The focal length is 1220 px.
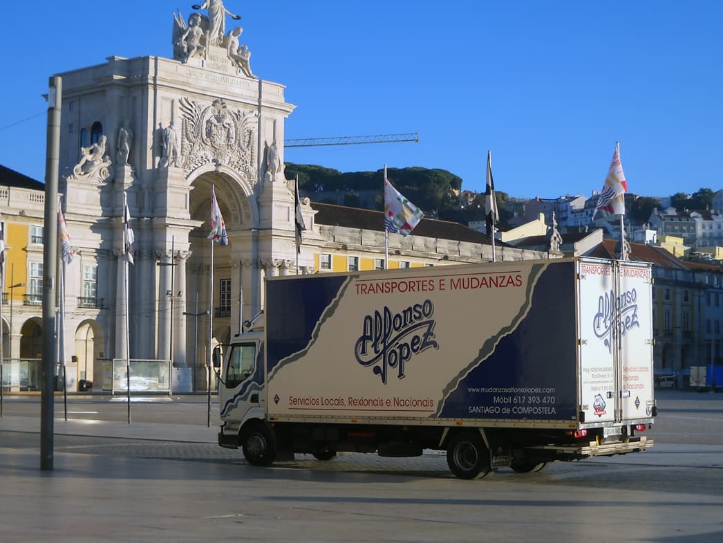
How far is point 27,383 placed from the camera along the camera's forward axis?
70760mm

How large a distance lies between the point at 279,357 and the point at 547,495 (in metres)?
7.00

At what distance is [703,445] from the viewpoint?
30293mm

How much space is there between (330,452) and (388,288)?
15.2 ft

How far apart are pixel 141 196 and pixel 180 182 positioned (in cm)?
264

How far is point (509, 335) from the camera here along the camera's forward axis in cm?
2062

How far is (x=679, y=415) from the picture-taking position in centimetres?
4927

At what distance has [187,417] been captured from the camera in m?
45.6

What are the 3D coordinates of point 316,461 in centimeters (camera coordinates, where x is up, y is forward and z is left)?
(-391, 2514, 92)

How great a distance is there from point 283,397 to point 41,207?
5516cm

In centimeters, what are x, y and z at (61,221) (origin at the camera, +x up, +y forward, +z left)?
(230, 5662, 1384)

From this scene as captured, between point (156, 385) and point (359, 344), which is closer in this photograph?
point (359, 344)

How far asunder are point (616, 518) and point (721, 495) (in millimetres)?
3649

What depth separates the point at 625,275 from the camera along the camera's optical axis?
21.2m

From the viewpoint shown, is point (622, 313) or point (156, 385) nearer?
point (622, 313)

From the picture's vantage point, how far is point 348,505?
17.0 meters

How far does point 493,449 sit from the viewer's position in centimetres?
2091

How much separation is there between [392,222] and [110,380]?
2960 centimetres

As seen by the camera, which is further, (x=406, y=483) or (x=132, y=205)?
(x=132, y=205)

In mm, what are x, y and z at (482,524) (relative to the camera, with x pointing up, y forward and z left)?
(-3084, 14864, -1479)

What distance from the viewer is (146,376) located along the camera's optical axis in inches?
2729
